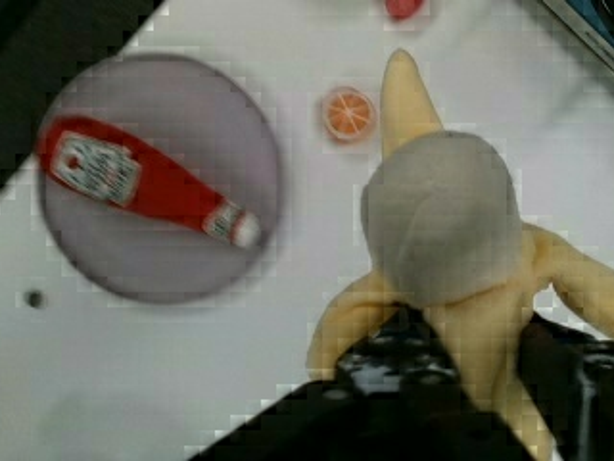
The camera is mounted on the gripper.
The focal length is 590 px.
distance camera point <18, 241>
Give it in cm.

62.1 centimetres

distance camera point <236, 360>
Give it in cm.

61.0 centimetres

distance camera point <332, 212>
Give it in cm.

60.8 centimetres

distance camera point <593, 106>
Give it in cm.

58.7 centimetres

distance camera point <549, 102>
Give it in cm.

59.0 centimetres

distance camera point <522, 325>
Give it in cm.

15.7 centimetres

